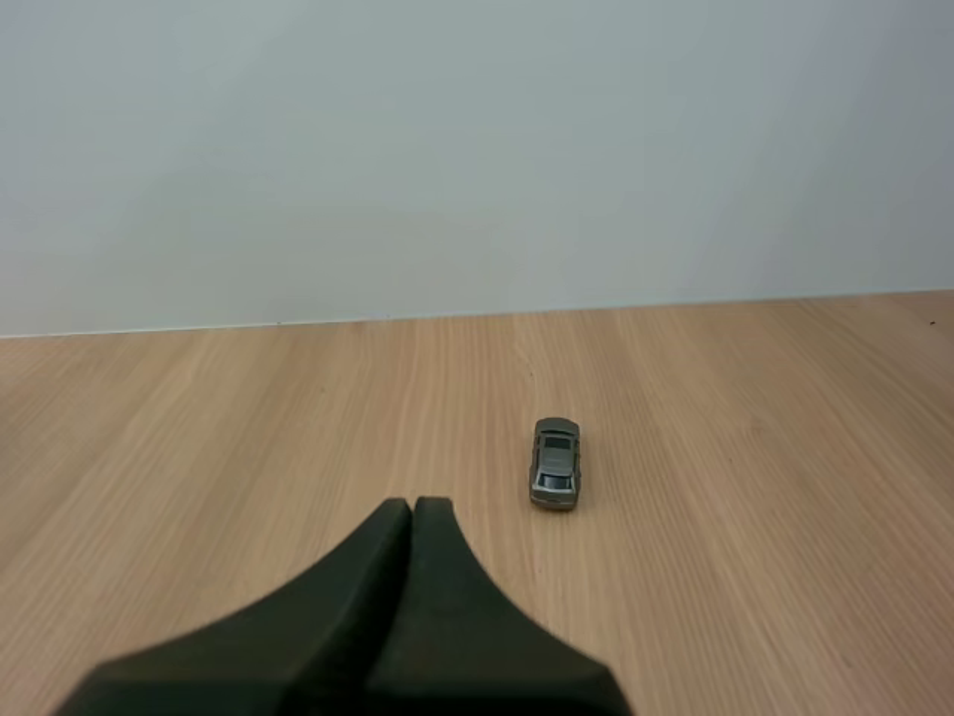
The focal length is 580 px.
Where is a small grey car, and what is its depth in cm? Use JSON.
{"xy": [555, 469], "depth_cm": 29.4}
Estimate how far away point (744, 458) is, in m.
0.322
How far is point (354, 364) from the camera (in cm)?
42.9
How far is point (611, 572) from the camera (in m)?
0.264
